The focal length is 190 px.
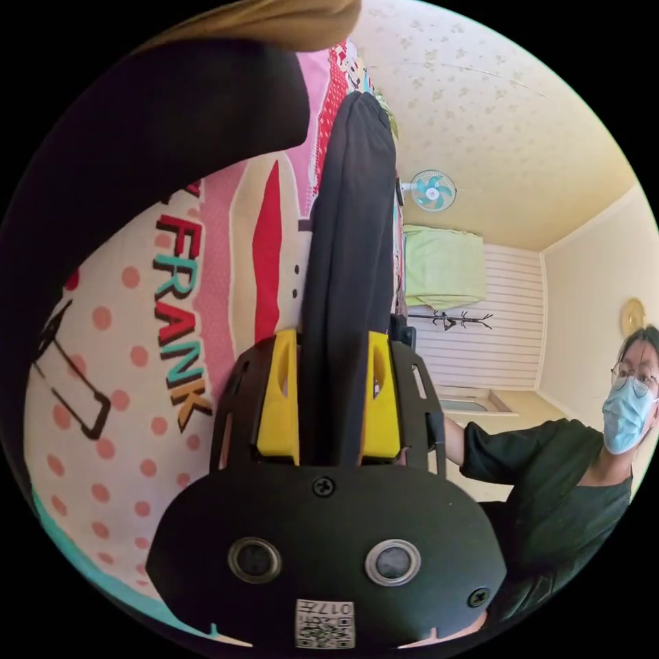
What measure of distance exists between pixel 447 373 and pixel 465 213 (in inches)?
85.26

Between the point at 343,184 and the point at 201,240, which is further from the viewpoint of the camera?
the point at 343,184

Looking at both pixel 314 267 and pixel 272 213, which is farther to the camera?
pixel 314 267

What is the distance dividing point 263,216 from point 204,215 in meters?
0.05

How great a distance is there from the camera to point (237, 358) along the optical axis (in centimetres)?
10.4

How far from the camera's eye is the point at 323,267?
16.2cm

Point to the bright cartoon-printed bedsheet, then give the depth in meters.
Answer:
(165,357), 0.062 meters

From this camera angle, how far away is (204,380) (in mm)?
81

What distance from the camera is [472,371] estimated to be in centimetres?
240.2

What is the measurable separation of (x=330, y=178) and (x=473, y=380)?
10.453 ft

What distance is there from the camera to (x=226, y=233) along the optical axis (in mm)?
86

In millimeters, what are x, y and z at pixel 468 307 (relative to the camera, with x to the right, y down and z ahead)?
(1908, -403, 2313)

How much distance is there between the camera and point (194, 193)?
63mm

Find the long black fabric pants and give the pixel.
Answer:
(351, 233)

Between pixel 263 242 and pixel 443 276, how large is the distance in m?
2.55

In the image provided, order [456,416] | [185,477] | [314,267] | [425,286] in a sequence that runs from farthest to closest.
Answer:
[425,286], [456,416], [314,267], [185,477]

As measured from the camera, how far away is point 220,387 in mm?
91

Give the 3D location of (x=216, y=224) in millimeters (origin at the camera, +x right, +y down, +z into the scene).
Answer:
(-60, -58, 79)

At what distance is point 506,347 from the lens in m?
2.17
